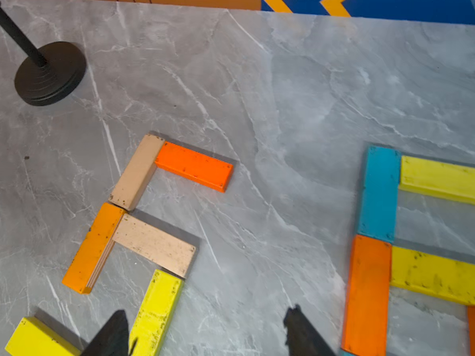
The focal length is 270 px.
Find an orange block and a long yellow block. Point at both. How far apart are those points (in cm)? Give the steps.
Orange block: pixel (188, 163), depth ≈ 30.6 cm
Long yellow block: pixel (161, 296), depth ≈ 25.2 cm
Offset in the image plane ≈ 12.0 cm
Depth offset = 30.6 − 25.2 = 5.4 cm
Straight-line distance = √(offset in the image plane² + depth offset²) = √(12.0² + 5.4²) = 13.2 cm
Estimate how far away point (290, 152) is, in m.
0.304
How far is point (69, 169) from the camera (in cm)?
35.0
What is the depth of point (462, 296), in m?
0.212
